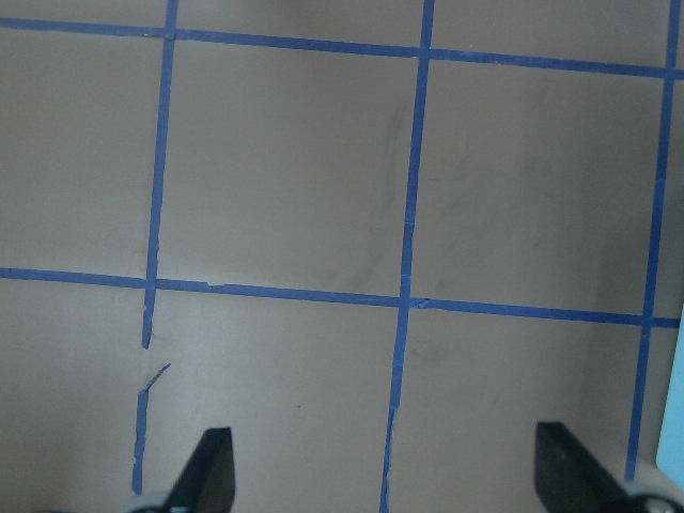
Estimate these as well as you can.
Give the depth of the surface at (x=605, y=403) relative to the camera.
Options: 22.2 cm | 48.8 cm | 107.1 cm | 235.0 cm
48.8 cm
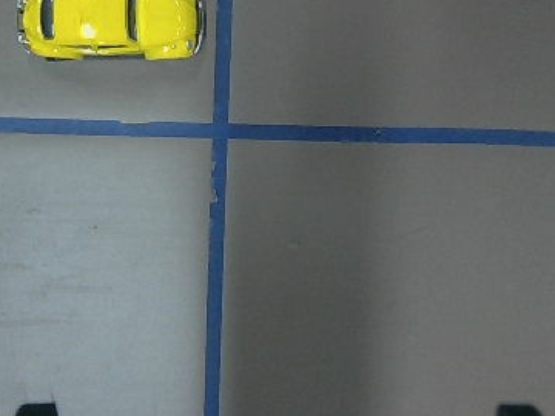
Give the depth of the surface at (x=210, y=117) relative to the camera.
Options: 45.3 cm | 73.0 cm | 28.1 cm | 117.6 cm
45.3 cm
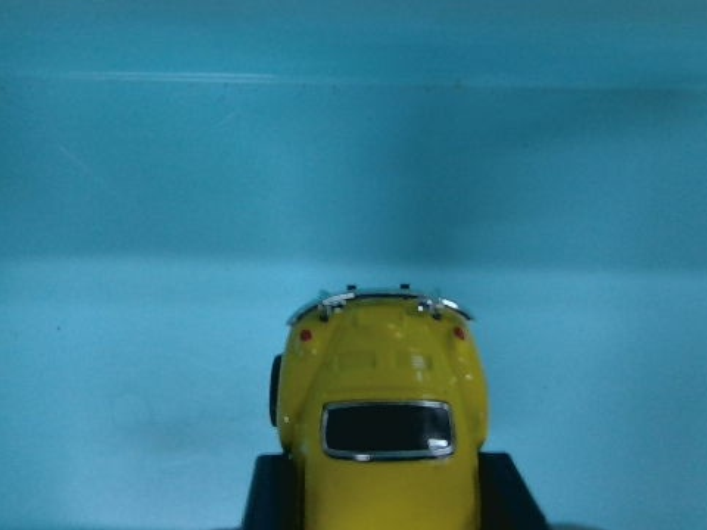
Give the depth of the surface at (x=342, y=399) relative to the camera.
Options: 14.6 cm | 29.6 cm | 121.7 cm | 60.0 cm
14.6 cm
